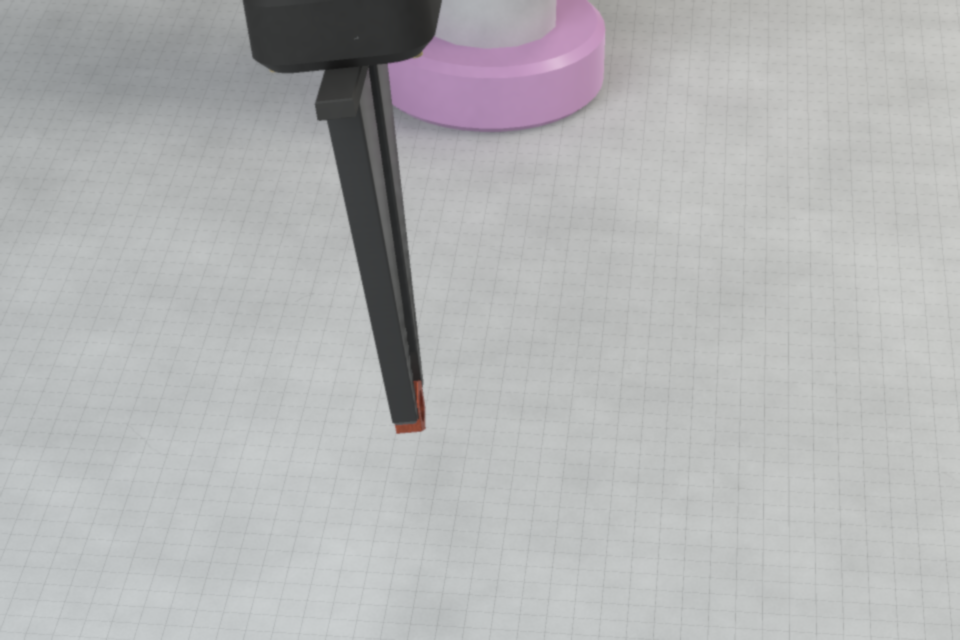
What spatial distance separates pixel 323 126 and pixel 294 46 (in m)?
0.540

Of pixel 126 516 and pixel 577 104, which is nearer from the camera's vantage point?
pixel 126 516

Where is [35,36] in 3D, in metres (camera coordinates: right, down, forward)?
(-0.228, -0.146, 1.445)

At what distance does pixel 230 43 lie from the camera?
4.725 ft

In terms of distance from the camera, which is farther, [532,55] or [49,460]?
[532,55]

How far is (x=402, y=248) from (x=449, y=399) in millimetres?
272

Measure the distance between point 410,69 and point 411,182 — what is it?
67mm

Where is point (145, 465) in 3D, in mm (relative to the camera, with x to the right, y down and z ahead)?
(-133, 58, 1118)

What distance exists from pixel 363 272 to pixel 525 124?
1.667 feet

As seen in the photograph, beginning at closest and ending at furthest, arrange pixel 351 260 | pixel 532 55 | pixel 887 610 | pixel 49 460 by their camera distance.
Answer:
pixel 887 610
pixel 49 460
pixel 351 260
pixel 532 55

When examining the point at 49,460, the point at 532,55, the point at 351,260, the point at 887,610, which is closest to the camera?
the point at 887,610

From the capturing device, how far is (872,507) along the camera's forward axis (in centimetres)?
109.8

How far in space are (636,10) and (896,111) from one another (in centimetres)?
16.6

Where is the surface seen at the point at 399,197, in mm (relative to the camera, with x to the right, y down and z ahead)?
(-26, -39, 896)

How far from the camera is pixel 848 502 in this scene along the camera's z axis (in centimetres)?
110.1

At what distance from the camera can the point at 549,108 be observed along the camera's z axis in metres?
1.359

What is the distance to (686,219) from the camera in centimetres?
129.0

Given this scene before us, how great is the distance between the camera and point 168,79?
1.405m

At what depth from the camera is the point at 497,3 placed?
1.348 meters

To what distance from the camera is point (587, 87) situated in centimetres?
137.3

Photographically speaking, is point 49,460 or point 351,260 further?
point 351,260

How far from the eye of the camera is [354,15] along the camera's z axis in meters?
0.819

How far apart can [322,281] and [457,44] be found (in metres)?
0.179
